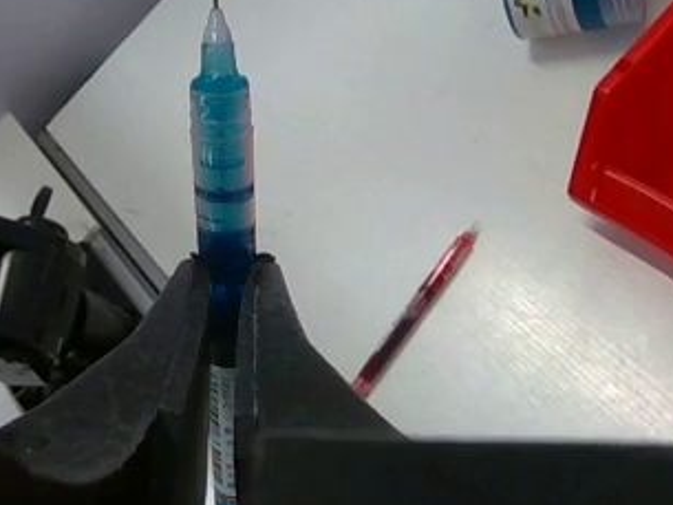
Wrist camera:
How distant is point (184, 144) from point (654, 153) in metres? ~0.340 m
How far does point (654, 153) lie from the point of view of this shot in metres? It's 0.466 m away.
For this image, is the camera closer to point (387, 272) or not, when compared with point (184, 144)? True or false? True
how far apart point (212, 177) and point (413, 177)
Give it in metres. Roughly 0.422 m in a straight line.
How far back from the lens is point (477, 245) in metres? Estimated at 0.508 m.
